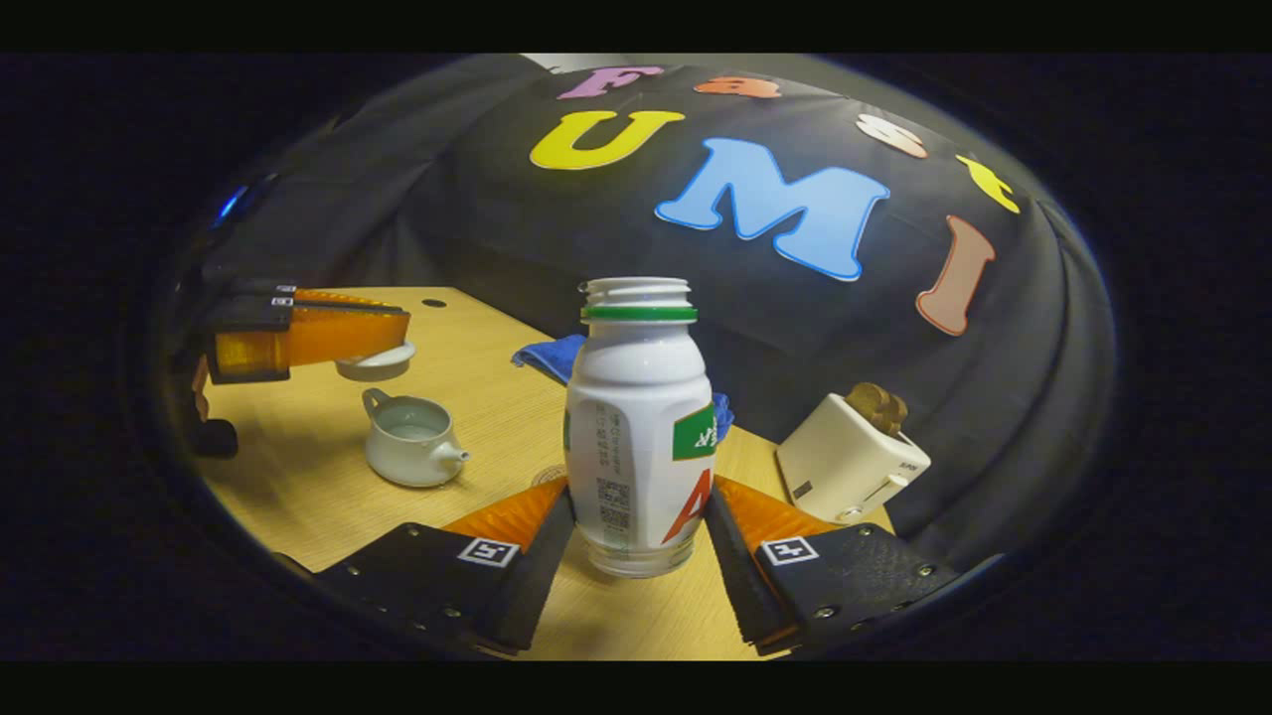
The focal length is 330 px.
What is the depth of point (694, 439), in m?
0.11
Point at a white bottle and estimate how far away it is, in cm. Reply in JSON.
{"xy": [638, 393], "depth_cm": 9.9}
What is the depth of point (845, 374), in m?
0.44
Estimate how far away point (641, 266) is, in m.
0.53
